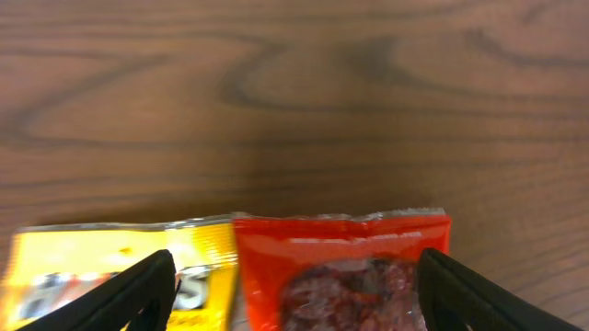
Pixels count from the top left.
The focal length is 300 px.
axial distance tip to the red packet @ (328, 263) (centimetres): 3.6
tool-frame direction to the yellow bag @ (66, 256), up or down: down
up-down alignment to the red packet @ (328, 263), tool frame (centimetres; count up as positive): -2.9
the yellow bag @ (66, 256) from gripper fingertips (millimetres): 124
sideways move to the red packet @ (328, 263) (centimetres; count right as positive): 1.7
